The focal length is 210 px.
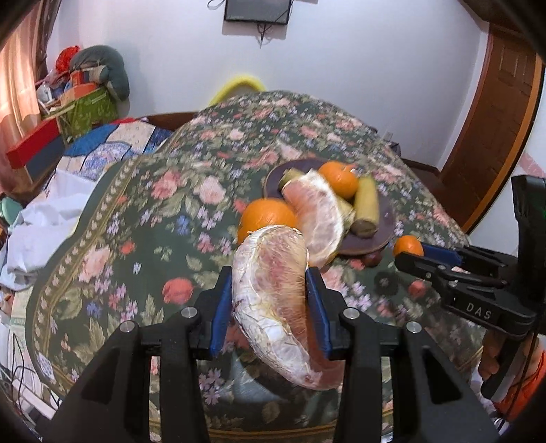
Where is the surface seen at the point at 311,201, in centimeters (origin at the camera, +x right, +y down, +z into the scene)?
(4.3, -2.2, 23.5)

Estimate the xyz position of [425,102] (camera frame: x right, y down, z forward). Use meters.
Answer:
(1.374, -1.063, 1.324)

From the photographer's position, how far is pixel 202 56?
1.062m

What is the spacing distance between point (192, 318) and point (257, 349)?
0.037 m

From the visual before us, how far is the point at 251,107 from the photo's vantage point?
583 mm

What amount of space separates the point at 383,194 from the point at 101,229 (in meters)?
0.433

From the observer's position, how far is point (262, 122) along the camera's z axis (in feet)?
1.631

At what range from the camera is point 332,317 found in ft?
0.252

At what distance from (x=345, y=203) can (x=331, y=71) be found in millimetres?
1451

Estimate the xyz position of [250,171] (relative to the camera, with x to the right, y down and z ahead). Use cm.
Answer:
(-3.5, -7.8, 32.8)

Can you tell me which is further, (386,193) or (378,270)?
(386,193)

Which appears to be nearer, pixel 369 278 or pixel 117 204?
pixel 369 278

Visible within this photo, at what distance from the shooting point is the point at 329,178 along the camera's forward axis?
0.931 feet

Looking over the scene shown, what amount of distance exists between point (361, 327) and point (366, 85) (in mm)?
1754

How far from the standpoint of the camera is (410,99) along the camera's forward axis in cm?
132.5

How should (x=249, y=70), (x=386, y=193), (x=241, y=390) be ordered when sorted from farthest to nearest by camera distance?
1. (x=249, y=70)
2. (x=386, y=193)
3. (x=241, y=390)

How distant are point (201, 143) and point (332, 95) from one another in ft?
4.333

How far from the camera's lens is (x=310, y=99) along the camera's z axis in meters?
0.649

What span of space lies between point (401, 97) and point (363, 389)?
6.495 feet

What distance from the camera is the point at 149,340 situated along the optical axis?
6.1cm

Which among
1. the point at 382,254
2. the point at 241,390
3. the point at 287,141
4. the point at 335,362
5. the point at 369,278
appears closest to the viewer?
the point at 335,362

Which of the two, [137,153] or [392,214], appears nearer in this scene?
[392,214]

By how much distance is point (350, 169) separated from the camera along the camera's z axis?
0.964 ft
